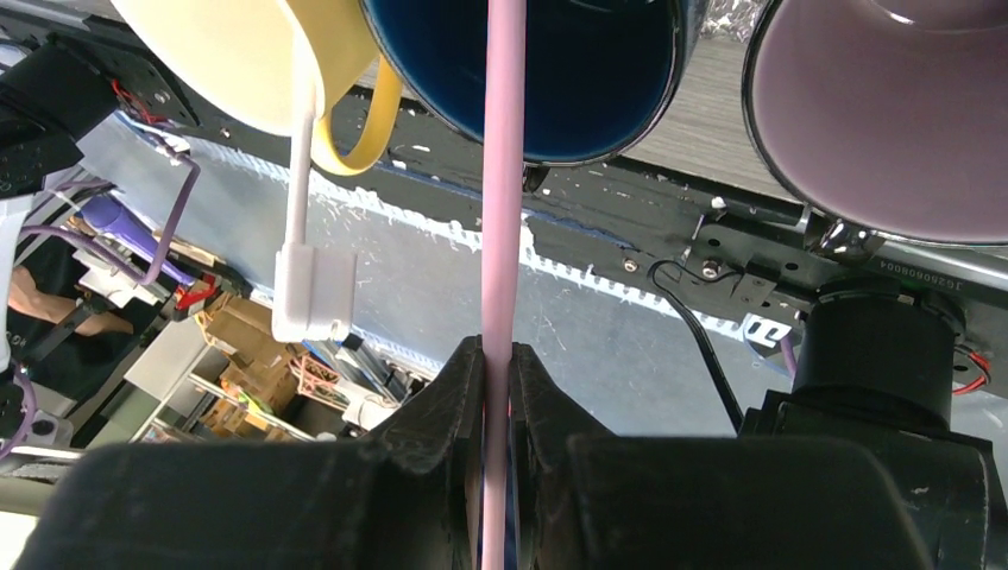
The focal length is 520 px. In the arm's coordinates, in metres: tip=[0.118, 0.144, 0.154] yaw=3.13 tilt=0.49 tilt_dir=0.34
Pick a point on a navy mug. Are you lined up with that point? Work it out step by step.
Navy mug: pixel (606, 46)
Spot straight below the gripper: (655, 59)
Offset right in the image ≈ -0.011 m
Offset up in the image ≈ 0.026 m
Image right, in the arm's axes = (cos(yaw), sin(yaw)) = (cos(3.13), sin(3.13)) = (-1.000, 0.012)
Image up, in the arm's axes = (-sin(yaw), cos(yaw)) = (-0.012, -1.000)
Move = offset right × image right + offset up × image up = -0.011 × (-1.000, 0.012) + 0.026 × (-0.012, -1.000) = (0.011, -0.026) m
Target = tip + move = (0.118, 0.144) + (0.011, -0.026) = (0.129, 0.118) m
Distance to move = √(0.011² + (-0.026)²) = 0.028 m
Lined up (within 0.02 m)? 0.028 ≥ 0.02, so no
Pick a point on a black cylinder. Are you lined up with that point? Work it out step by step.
Black cylinder: pixel (880, 343)
Spot straight below the gripper: (655, 59)
Offset right in the image ≈ 0.141 m
Offset up in the image ≈ -0.076 m
Image right, in the arm's axes = (cos(yaw), sin(yaw)) = (cos(3.13), sin(3.13)) = (-1.000, 0.012)
Image up, in the arm's axes = (-sin(yaw), cos(yaw)) = (-0.012, -1.000)
Move = offset right × image right + offset up × image up = 0.141 × (-1.000, 0.012) + (-0.076) × (-0.012, -1.000) = (-0.140, 0.078) m
Target = tip + move = (0.118, 0.144) + (-0.140, 0.078) = (-0.022, 0.222) m
Distance to move = √((-0.140)² + 0.078²) = 0.160 m
Lined up (within 0.02 m)? 0.160 ≥ 0.02, so no
